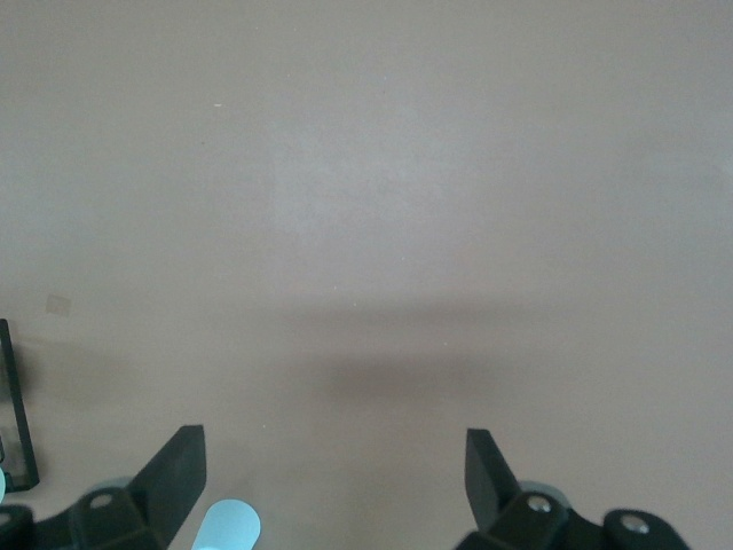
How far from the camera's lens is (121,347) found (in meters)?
0.563

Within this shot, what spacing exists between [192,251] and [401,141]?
28.9 cm

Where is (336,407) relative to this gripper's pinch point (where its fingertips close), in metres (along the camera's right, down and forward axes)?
(-0.032, 0.107, 0.403)

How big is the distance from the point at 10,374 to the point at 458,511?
60.7 cm

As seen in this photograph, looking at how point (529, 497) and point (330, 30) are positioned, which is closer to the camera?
point (529, 497)

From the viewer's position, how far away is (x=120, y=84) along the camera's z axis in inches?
20.84

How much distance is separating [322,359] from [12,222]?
0.424 meters

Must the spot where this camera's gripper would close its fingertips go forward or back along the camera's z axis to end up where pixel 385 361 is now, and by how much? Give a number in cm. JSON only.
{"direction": "forward", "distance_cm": 39.6}

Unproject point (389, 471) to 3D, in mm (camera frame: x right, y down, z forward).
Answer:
(27, 253, 574)

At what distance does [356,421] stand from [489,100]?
1.404 feet

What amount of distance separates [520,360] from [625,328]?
0.137 meters

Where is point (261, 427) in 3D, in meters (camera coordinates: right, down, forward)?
(-0.139, 0.195, 0.571)

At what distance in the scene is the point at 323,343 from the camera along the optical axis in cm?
55.8

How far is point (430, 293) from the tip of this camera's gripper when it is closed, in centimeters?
39.7

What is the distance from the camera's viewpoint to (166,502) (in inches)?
4.77

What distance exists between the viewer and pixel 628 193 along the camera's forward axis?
1.750ft

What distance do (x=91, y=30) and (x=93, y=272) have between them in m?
0.290

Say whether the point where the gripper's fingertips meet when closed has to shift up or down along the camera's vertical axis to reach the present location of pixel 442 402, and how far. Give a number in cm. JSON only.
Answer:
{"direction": "down", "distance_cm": 10.0}

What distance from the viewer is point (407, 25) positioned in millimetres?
518

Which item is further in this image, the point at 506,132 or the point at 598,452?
the point at 598,452

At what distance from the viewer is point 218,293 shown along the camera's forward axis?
554 mm

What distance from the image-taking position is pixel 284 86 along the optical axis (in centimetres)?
52.7

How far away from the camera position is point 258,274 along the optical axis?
0.550 m

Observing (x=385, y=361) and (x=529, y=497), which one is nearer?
(x=529, y=497)

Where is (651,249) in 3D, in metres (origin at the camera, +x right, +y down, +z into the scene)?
(0.346, -0.034, 0.540)
